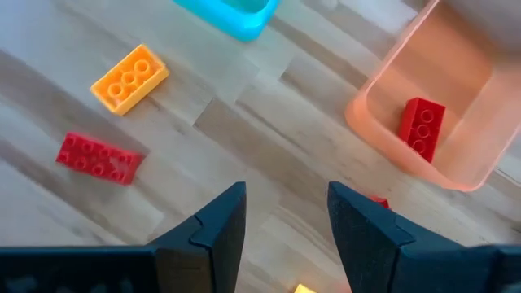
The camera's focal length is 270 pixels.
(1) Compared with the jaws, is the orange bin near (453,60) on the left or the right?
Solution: right
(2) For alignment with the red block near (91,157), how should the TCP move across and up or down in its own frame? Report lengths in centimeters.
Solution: 17.0 cm left, then 3.7 cm down
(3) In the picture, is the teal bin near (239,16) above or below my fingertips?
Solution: above
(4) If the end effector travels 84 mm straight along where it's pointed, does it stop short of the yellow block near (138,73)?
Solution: yes
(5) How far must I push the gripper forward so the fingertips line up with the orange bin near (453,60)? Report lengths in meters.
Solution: roughly 0.218 m
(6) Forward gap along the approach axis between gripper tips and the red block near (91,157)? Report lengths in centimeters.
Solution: roughly 12.5 cm
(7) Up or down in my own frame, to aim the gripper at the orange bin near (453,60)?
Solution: up
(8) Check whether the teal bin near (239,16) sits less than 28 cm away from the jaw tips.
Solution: yes
